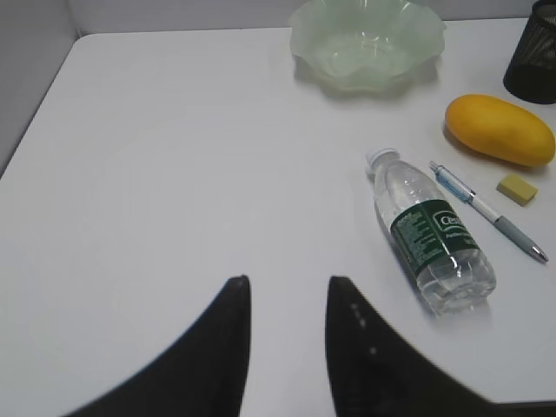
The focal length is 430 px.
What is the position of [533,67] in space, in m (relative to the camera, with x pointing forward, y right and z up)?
(0.523, 0.310, 0.153)

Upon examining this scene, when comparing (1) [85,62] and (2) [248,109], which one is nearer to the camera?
(2) [248,109]

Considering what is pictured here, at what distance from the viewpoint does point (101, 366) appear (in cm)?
34.5

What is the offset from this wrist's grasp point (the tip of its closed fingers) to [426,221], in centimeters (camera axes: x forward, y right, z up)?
(24.5, 12.4, 0.8)

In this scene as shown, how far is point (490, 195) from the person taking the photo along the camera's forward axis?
45.0 centimetres

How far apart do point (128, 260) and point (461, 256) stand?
297 mm

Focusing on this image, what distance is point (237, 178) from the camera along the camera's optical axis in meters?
0.476

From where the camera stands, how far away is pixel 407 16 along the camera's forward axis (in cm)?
60.4

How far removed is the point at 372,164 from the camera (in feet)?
1.458

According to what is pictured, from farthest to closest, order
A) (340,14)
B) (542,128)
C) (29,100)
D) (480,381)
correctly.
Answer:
(340,14), (29,100), (542,128), (480,381)

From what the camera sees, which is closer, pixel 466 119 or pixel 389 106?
pixel 466 119

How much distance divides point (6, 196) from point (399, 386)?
0.506m

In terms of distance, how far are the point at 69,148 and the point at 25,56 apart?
142 mm

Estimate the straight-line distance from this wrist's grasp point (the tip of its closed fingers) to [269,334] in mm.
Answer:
253

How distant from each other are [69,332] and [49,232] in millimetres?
117

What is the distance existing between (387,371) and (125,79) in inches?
24.11

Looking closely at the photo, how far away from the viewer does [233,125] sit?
536 mm

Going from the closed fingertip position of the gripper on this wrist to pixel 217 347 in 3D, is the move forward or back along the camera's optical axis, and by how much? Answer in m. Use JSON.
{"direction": "back", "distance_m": 0.039}

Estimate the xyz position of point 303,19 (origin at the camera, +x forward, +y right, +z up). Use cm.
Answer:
(60.5, 3.6, 24.5)

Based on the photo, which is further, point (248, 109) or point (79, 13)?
point (79, 13)

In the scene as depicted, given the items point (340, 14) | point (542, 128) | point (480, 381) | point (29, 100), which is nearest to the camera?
point (480, 381)

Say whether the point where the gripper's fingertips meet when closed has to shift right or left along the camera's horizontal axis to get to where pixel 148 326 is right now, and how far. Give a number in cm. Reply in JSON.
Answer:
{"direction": "left", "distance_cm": 11.2}

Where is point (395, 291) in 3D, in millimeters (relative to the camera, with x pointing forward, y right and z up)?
(381, 104, -87)

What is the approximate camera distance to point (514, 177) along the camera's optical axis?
1.482 feet

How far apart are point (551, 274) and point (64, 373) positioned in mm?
424

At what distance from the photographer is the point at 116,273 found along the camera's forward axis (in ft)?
1.314

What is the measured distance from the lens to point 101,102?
0.573 m
